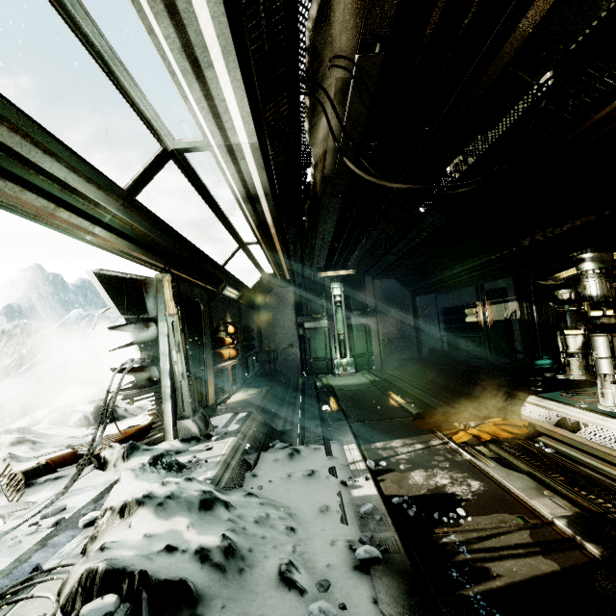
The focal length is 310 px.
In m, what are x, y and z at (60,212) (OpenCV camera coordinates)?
(-2.15, -0.83, 2.68)

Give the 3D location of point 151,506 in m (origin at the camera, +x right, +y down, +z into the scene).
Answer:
(-1.35, 1.71, 2.66)

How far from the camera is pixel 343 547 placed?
2.74 meters

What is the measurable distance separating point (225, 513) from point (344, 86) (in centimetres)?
455

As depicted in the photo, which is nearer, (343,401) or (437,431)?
(437,431)

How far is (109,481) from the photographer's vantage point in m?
3.68

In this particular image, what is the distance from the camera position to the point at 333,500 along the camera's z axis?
361 centimetres

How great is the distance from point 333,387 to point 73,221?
9.14 metres

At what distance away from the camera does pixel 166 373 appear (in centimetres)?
482

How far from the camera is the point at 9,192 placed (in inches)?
88.2

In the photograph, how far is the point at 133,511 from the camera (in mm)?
2592

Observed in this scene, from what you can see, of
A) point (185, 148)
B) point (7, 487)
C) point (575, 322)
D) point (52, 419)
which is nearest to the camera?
point (185, 148)

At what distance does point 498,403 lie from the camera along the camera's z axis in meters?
6.46

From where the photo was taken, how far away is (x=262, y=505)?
3.24 m

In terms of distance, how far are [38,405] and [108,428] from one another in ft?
31.9

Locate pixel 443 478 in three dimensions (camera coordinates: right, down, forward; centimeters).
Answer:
(173, 219, 395)

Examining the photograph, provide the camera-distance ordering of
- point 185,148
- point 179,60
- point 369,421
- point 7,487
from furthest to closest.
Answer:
point 369,421, point 7,487, point 185,148, point 179,60

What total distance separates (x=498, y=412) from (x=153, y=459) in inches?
248

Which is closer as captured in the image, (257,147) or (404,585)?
(404,585)

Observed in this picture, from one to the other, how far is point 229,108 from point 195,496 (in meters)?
3.53

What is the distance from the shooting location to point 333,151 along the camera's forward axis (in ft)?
15.4

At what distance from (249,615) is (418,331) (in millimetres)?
12977

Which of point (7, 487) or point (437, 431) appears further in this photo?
point (437, 431)
